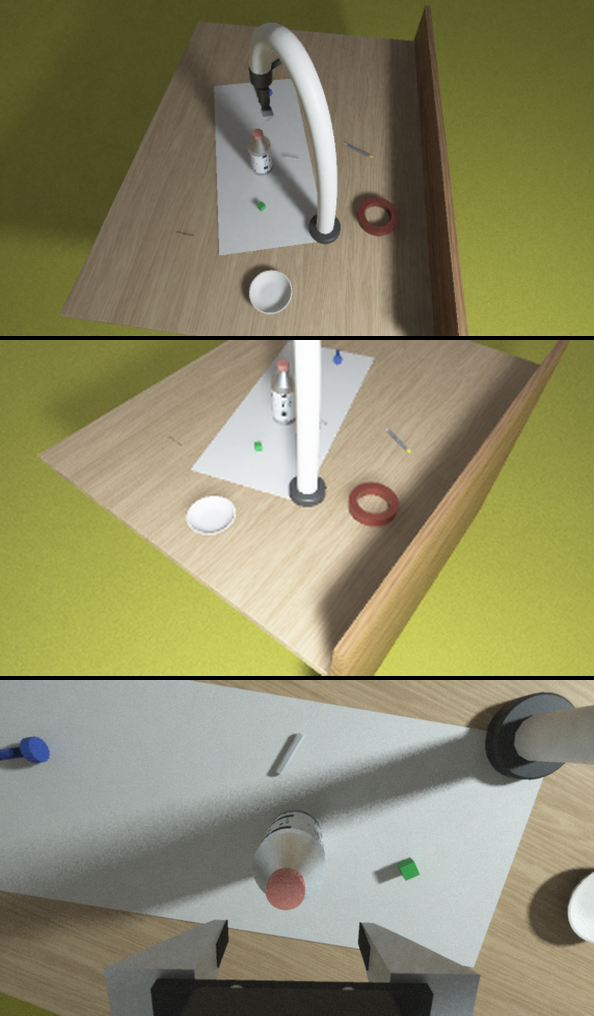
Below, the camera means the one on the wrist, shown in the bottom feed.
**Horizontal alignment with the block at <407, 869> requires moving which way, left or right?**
right

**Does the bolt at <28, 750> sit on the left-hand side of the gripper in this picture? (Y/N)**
Y

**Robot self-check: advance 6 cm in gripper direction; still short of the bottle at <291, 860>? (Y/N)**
Y

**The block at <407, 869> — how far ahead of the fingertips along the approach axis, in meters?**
about 0.241 m

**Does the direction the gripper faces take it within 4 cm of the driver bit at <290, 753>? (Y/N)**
N

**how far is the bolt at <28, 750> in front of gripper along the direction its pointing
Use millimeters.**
about 246 mm

